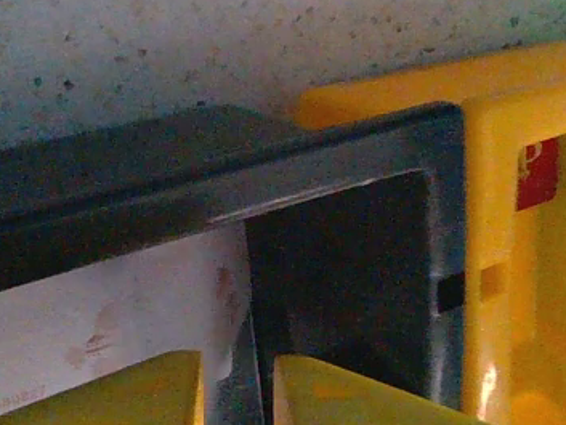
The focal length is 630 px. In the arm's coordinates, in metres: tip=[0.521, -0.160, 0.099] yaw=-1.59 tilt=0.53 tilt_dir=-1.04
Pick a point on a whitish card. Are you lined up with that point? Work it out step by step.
Whitish card: at (52, 345)
Where the gripper would land: (100, 228)
Offset right in the image ≈ -0.015 m
Offset up in the image ≈ -0.026 m
Image right, in the arm's axes = (cos(yaw), sin(yaw)) = (cos(-1.59), sin(-1.59)) = (-0.019, -1.000)
Image up, in the arm's axes = (-sin(yaw), cos(yaw)) = (1.000, -0.019)
Move = offset right × image right + offset up × image up = -0.015 × (-0.019, -1.000) + (-0.026) × (1.000, -0.019) = (-0.026, 0.015) m
Goal = tip + move = (0.521, -0.160) + (-0.026, 0.015) = (0.495, -0.145) m
Length of the move = √((-0.026)² + 0.015²) = 0.030 m
Lined up (within 0.02 m)? 0.030 ≥ 0.02, so no
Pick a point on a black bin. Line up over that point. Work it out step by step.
Black bin: at (117, 191)
Where the gripper would land: (100, 228)
Offset right in the image ≈ -0.016 m (as if seen from straight overhead; perspective puts the point's pixel right of the landing spot)
Offset up in the image ≈ 0.031 m
Image right, in the arm's axes = (cos(yaw), sin(yaw)) = (cos(-1.59), sin(-1.59)) = (-0.019, -1.000)
Image up, in the arm's axes = (-sin(yaw), cos(yaw)) = (1.000, -0.019)
Move = offset right × image right + offset up × image up = -0.016 × (-0.019, -1.000) + 0.031 × (1.000, -0.019) = (0.031, 0.015) m
Goal = tip + move = (0.521, -0.160) + (0.031, 0.015) = (0.552, -0.145) m
Length of the move = √(0.031² + 0.015²) = 0.034 m
Already lined up (within 0.02 m)? 0.034 ≥ 0.02, so no
